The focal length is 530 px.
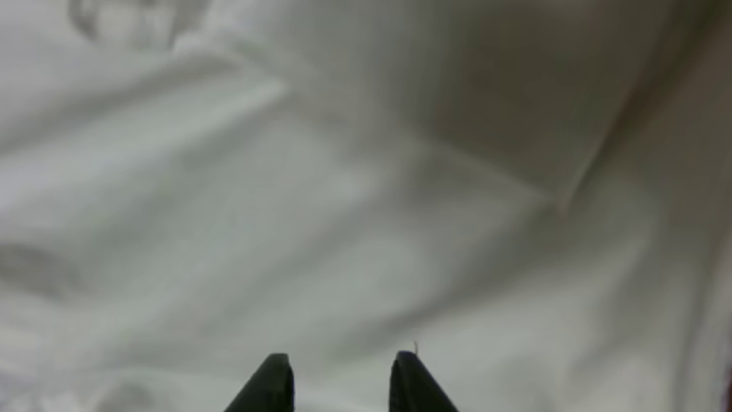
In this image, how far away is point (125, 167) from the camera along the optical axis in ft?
0.56

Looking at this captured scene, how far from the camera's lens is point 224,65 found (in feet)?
0.53

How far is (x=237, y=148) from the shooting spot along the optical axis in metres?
0.16

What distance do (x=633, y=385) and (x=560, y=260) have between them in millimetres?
42

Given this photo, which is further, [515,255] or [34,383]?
[34,383]

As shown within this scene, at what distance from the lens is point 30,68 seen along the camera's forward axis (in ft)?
0.56

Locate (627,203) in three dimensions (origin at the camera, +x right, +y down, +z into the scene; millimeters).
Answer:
(73, -1, 151)

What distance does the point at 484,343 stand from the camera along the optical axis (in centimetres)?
16.0

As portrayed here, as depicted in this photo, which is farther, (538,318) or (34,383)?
(34,383)

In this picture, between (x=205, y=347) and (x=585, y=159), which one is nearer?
(x=585, y=159)

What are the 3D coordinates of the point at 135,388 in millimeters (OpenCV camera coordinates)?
(-80, 63, 178)

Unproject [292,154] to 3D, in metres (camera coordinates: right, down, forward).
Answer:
(-0.023, -0.016, 0.161)

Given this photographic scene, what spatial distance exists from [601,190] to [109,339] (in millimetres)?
165

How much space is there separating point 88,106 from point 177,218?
47 mm

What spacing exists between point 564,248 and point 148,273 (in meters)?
0.13

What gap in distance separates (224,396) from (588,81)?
14.8 cm

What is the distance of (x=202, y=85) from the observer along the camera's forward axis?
162mm

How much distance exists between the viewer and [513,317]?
15.8 cm

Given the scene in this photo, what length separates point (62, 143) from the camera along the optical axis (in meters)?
0.17

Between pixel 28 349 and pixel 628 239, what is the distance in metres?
0.20

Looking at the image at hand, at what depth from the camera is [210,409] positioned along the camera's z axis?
175 millimetres
